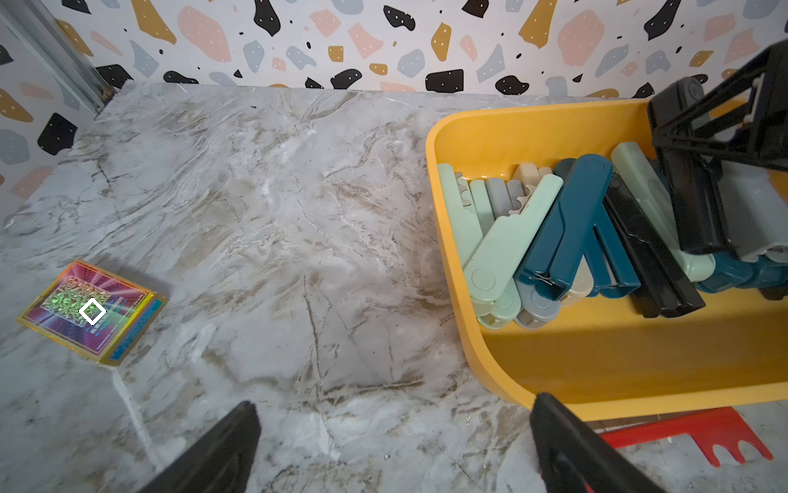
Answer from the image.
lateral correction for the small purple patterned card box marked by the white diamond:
245 mm left
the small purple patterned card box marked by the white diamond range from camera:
227 mm
